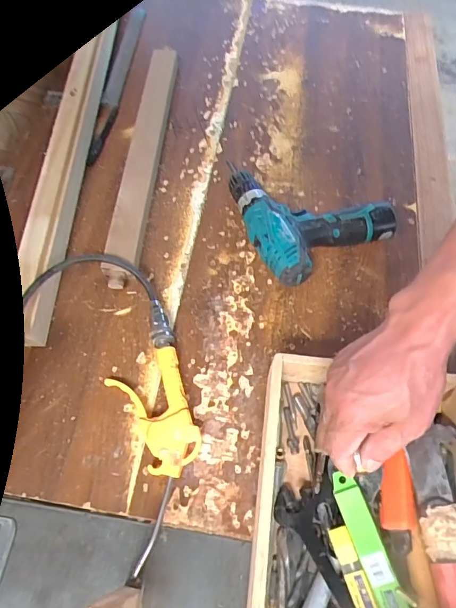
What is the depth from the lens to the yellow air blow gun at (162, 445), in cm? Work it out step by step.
Opposite edges: (112, 378), (136, 580)
True span across the view ≈ 22.3 cm
Span in pixels = √((136 - 112)² + (580 - 378)²) = 203 px
Focal length ≈ 430 px
Depth = focal length × true span / span in pixels = 430 × 22.3 / 203 = 47.2 cm
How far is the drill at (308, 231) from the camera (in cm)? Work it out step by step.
Opposite edges: (228, 184), (396, 227)
True span across the view ≈ 24.3 cm
Span in pixels = √((396 - 228)² + (227 - 184)²) = 173 px
Depth = focal length × true span / span in pixels = 430 × 24.3 / 173 = 60.4 cm
